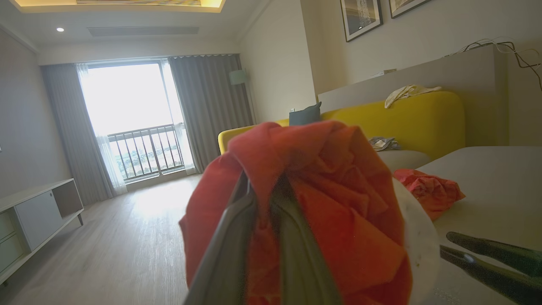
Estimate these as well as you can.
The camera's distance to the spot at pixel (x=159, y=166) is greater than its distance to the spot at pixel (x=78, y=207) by 4.5 ft.
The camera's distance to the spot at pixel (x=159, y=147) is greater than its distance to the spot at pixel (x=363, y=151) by 10.8 ft.
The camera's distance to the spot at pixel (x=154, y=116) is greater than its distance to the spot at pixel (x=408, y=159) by 7.5 ft.
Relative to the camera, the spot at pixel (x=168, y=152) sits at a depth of 11.4 ft.
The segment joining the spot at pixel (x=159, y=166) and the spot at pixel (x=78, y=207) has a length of 4.6 ft.
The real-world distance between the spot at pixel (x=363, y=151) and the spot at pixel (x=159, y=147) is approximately 12.4 ft.
